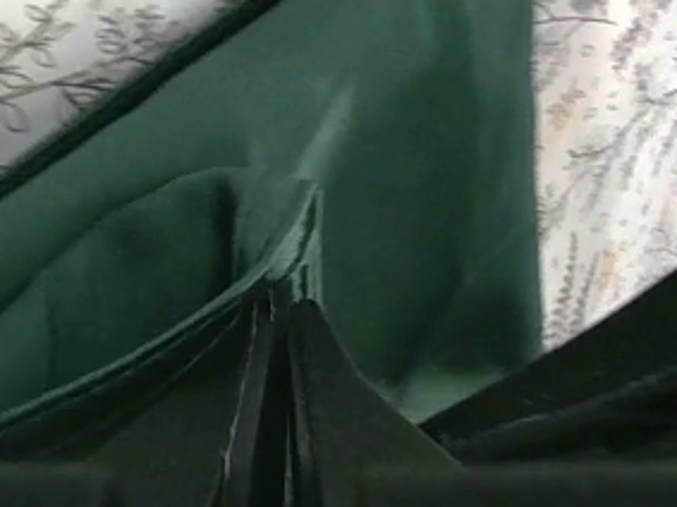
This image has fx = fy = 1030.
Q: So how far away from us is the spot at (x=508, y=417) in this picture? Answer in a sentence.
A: The distance between the lens and the spot at (x=508, y=417) is 18.0 cm.
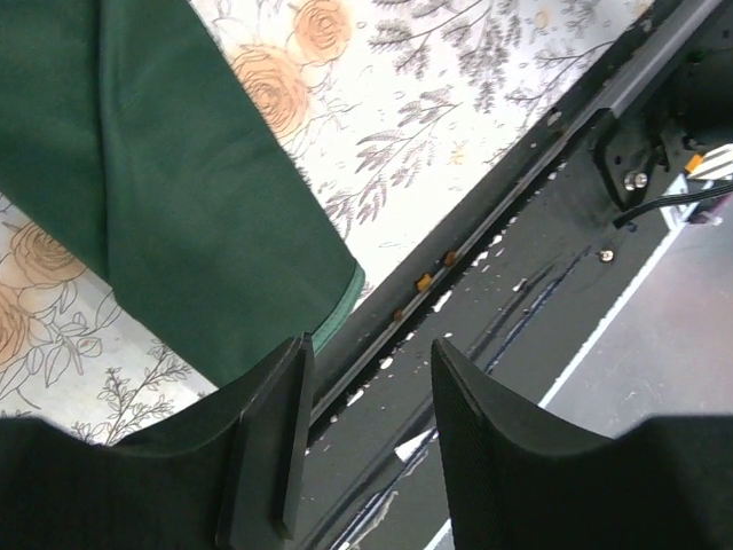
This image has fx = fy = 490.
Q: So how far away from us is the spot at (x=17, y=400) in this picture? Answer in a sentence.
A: The distance between the lens and the spot at (x=17, y=400) is 19.4 cm.
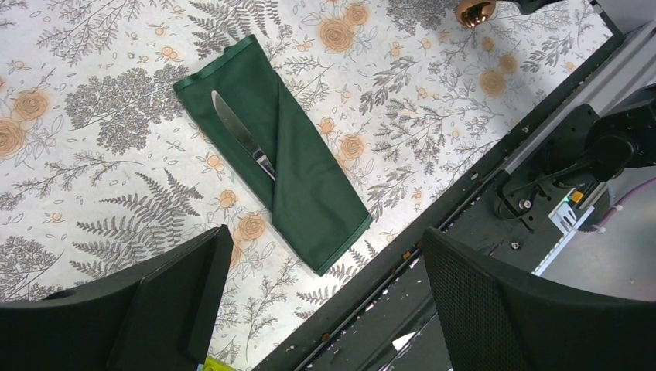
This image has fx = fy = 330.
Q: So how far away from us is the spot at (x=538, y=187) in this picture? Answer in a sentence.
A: The distance between the lens and the spot at (x=538, y=187) is 42.6 cm.
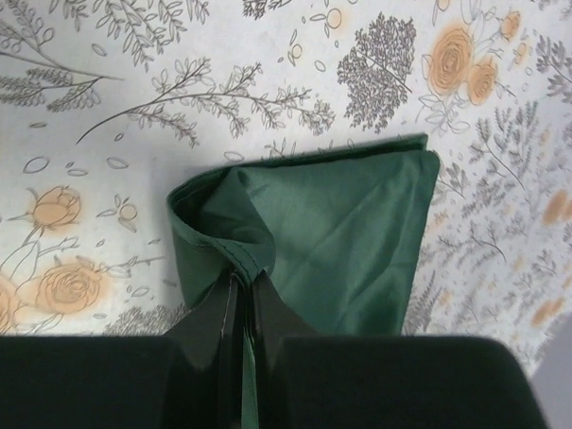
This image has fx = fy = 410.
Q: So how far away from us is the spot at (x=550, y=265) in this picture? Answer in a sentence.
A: The distance between the lens and the spot at (x=550, y=265) is 50.0 cm.
